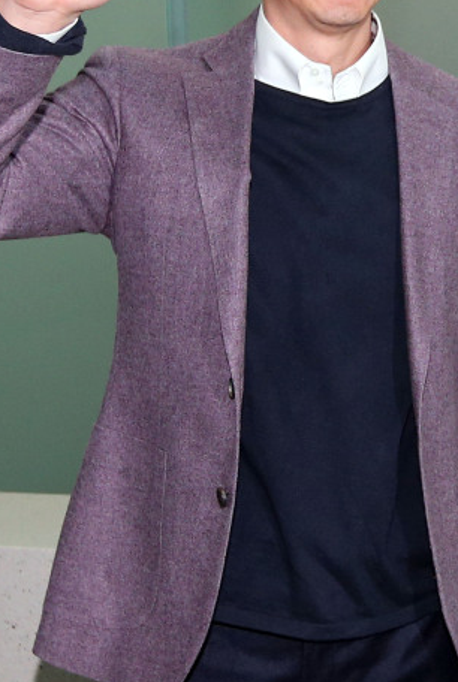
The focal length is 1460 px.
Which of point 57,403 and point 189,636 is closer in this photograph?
point 189,636

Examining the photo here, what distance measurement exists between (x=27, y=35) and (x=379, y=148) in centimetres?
42

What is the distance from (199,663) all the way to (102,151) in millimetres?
526

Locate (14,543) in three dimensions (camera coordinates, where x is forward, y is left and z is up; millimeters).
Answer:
(1867, 273, -258)

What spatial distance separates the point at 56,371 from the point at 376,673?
227 cm

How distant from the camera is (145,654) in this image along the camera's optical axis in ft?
4.84

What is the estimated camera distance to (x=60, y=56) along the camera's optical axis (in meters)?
1.33

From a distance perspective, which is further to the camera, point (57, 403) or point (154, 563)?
point (57, 403)

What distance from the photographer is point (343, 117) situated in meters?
1.53

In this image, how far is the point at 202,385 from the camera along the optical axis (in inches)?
56.8

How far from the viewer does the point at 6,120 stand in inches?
52.1

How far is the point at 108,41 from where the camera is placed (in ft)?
11.2

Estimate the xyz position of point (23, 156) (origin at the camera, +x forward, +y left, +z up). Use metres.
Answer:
(1.42, 0.20, 0.18)

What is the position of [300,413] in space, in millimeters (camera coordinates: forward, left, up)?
(1465, -71, -73)

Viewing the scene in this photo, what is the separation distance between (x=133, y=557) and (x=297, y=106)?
19.5 inches

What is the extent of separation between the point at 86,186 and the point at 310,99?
25cm

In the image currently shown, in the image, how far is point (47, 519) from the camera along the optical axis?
1991 millimetres

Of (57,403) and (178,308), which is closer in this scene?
(178,308)

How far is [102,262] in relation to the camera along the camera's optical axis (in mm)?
3571

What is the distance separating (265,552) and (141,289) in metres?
0.29

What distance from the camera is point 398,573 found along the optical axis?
1490mm
